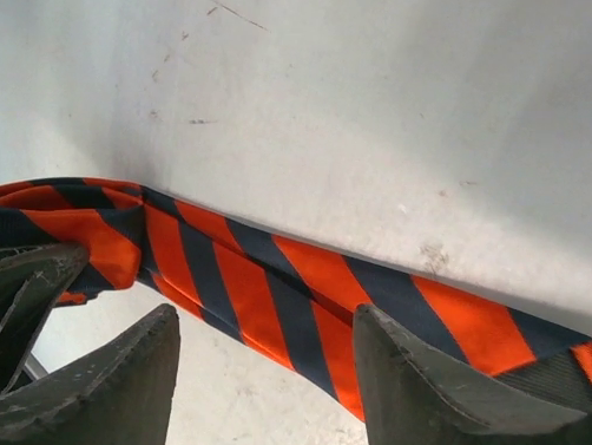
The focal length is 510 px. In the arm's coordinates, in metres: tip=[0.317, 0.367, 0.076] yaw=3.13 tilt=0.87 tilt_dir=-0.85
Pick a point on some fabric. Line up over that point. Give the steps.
Fabric: at (277, 290)
Going straight down, the gripper lands at: (368, 262)
Error right in the image: about -0.040 m
Error up in the image: about -0.018 m
Image right, in the arm's axes = (cos(yaw), sin(yaw)) = (cos(3.13), sin(3.13)) = (-1.000, 0.012)
Image up, in the arm's axes = (-sin(yaw), cos(yaw)) = (-0.012, -1.000)
Move = error right * image right + error up * image up = -0.040 * (-1.000, 0.012) + (-0.018) * (-0.012, -1.000) = (0.040, 0.018) m
Target = tip + move = (0.317, 0.367) + (0.040, 0.018) = (0.357, 0.385) m
Distance to move = sqrt(0.040^2 + 0.018^2) = 0.044 m
Lined up already (within 0.02 m)? 0.044 >= 0.02, so no
